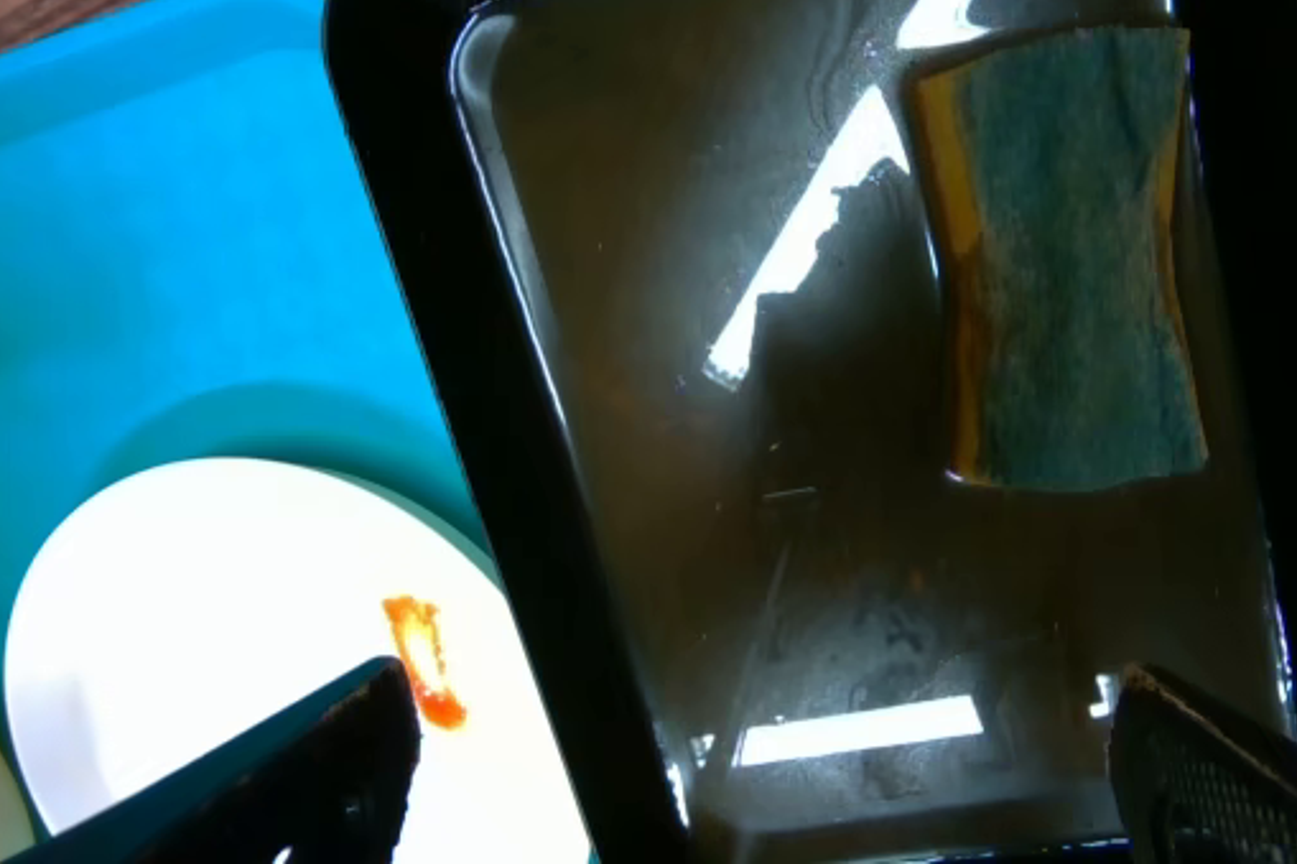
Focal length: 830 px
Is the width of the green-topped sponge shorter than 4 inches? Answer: Yes.
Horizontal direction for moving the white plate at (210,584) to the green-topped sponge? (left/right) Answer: right
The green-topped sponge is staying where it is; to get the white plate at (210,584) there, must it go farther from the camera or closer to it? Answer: closer
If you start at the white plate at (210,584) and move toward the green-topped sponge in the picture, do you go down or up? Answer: up
